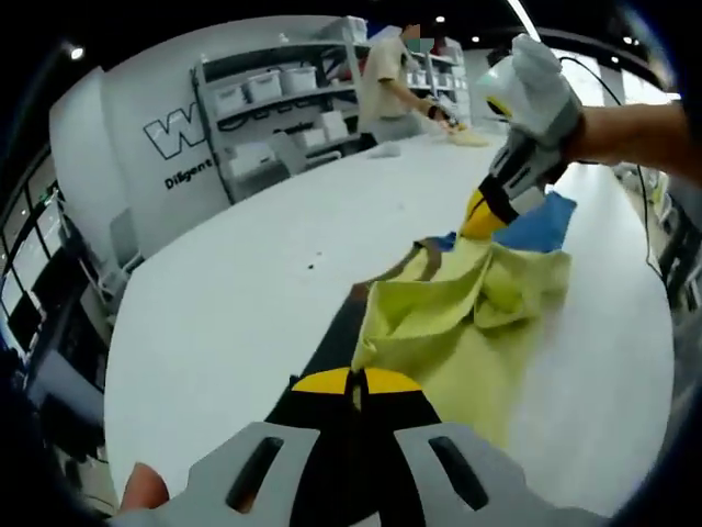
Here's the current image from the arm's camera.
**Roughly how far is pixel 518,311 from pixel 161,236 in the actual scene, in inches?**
102.4in

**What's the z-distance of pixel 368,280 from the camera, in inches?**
11.9in

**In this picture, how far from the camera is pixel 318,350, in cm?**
22.5cm

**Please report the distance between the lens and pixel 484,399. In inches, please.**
5.6in

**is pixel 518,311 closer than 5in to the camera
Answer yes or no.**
No

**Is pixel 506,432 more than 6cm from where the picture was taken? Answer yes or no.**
Yes

